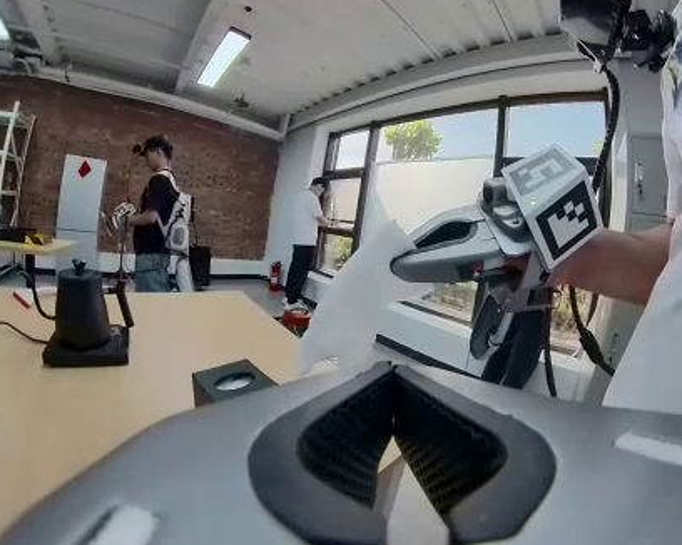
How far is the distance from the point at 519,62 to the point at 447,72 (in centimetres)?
65.3

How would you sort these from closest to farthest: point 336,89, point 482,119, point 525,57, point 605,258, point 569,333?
1. point 605,258
2. point 525,57
3. point 569,333
4. point 482,119
5. point 336,89

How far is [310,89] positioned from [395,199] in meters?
1.893

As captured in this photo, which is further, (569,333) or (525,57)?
(569,333)

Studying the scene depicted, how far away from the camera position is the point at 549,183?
143mm

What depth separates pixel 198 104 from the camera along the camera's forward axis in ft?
9.652

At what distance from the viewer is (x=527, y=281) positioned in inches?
7.08

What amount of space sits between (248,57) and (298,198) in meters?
1.947

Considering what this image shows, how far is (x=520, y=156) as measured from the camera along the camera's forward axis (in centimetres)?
169.1

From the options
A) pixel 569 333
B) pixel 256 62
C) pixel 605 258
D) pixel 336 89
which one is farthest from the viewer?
pixel 336 89

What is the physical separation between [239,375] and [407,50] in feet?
8.860

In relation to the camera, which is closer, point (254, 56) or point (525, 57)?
point (525, 57)

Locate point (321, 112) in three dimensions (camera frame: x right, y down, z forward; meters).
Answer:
(-0.337, -2.206, 3.130)

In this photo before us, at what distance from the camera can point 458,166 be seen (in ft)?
6.996

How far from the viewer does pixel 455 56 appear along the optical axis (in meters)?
1.625

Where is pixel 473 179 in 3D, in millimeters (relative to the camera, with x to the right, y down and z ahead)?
(1225, -862, 2024)

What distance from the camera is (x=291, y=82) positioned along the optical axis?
8.884 ft

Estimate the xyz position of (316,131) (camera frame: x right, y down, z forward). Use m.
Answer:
(-0.414, -2.055, 3.386)

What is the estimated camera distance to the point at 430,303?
2.445m

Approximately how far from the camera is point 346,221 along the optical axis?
133.24 inches

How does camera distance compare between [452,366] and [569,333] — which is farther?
[452,366]

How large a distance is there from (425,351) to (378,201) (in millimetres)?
1792

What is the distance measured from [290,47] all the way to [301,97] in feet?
3.669
